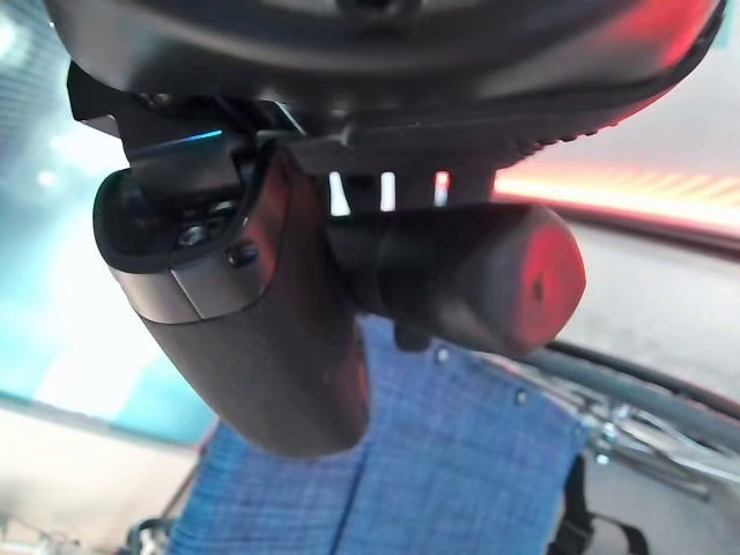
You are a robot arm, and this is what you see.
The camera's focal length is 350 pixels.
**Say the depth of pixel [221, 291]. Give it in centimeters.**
Approx. 6.1 centimetres.

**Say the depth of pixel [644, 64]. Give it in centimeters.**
Approx. 5.6 centimetres.

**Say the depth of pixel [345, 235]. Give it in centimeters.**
Approx. 9.4 centimetres.

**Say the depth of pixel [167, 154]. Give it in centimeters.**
Approx. 6.4 centimetres.

